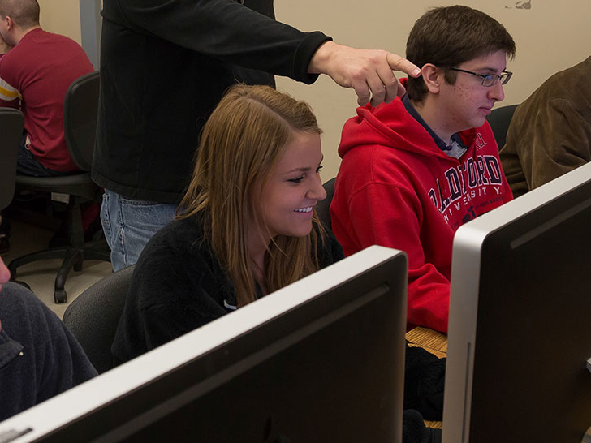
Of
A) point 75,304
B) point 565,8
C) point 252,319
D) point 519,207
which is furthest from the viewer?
point 565,8

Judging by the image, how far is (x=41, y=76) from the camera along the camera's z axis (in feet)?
12.3

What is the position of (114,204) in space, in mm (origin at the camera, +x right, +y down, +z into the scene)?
(-394, -36, 1985)

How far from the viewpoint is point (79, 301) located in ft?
5.13

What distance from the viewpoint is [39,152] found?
12.4 feet

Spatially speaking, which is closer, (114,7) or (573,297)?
(573,297)

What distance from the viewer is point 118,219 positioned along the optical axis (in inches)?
78.3

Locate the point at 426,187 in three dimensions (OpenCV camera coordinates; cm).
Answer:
(27, -7, 193)

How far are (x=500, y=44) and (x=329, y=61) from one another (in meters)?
0.64

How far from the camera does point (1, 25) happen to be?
3.95m

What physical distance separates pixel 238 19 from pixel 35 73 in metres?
2.39

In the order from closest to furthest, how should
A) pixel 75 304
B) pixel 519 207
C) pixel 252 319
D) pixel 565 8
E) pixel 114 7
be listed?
pixel 252 319 → pixel 519 207 → pixel 75 304 → pixel 114 7 → pixel 565 8

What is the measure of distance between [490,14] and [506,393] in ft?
8.21

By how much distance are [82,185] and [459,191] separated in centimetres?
212

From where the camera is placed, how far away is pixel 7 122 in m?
3.29

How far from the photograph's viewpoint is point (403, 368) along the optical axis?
0.81 meters

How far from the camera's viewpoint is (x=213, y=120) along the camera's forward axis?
155 cm

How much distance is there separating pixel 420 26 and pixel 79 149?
1.96 metres

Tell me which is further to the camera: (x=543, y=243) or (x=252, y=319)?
(x=543, y=243)

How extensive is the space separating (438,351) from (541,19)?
5.74ft

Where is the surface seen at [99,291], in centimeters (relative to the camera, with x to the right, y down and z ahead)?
(-34, 12, 157)

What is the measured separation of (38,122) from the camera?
3754 mm

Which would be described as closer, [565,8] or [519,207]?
[519,207]
